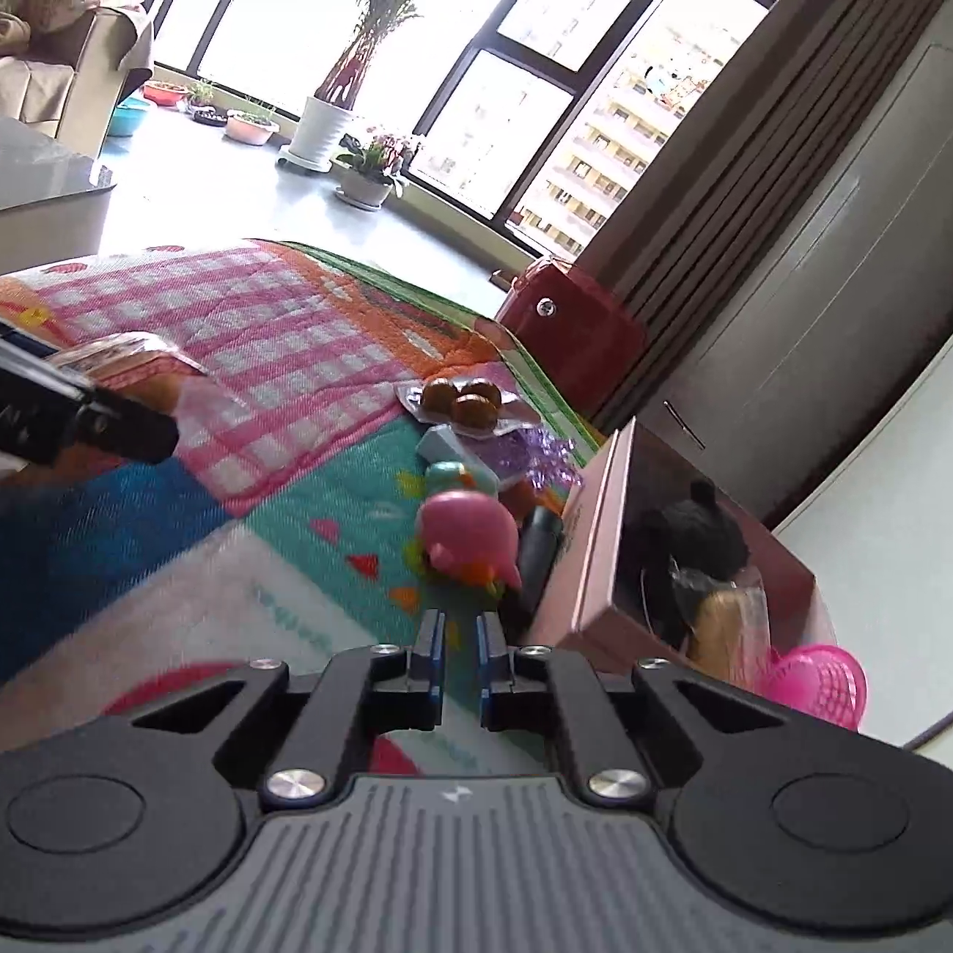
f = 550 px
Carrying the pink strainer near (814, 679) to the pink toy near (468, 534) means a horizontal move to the left in the frame.
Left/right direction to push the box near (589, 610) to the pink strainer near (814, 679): right.
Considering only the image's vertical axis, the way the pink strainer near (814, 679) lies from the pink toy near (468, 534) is down.
